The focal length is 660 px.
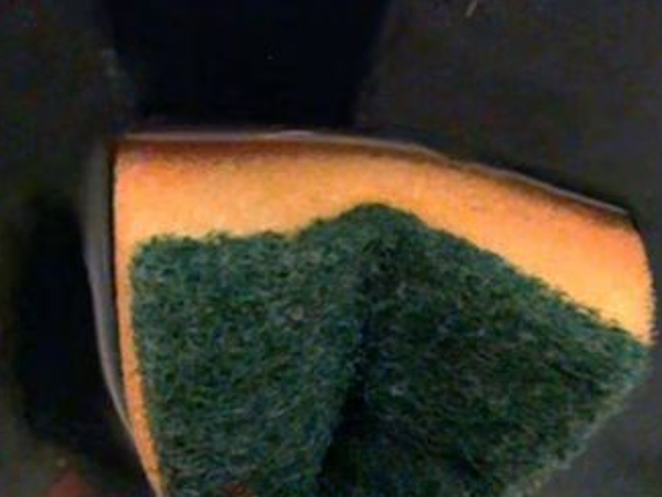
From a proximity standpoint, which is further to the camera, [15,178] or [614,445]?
[614,445]

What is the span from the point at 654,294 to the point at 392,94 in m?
0.048

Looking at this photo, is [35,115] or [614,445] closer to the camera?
[35,115]

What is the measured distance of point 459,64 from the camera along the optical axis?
0.255ft

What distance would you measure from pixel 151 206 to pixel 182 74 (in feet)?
0.065

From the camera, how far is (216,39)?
0.244 feet

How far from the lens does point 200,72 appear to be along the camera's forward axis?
2.96 inches

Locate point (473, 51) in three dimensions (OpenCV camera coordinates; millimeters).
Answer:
(16, -23, 78)

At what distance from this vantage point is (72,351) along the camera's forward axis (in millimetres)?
81

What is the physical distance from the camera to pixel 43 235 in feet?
0.253

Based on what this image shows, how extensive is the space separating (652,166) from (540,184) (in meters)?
0.018

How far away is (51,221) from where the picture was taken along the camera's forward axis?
7.7 cm

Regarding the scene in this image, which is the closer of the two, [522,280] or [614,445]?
[522,280]

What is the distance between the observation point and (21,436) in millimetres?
86

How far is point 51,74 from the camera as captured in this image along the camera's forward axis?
7.3 centimetres

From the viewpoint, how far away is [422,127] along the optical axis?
0.259 feet

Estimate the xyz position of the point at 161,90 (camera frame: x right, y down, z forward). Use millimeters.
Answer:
(-19, -18, 75)

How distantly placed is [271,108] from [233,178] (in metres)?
0.016

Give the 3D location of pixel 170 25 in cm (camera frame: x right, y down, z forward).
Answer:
(-1.8, -2.5, 7.3)

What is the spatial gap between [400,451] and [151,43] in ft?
0.175
